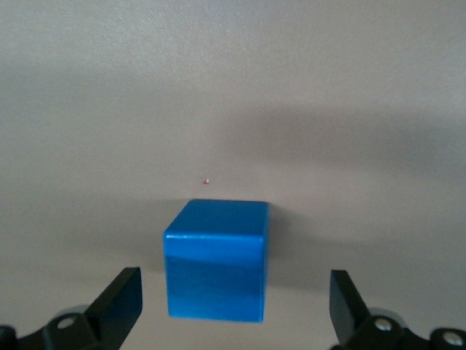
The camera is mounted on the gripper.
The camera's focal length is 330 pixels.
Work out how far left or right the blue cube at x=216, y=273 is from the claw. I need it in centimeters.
1.1 cm left.
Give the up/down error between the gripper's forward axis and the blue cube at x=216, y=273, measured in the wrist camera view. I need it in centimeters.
0.5 cm up.
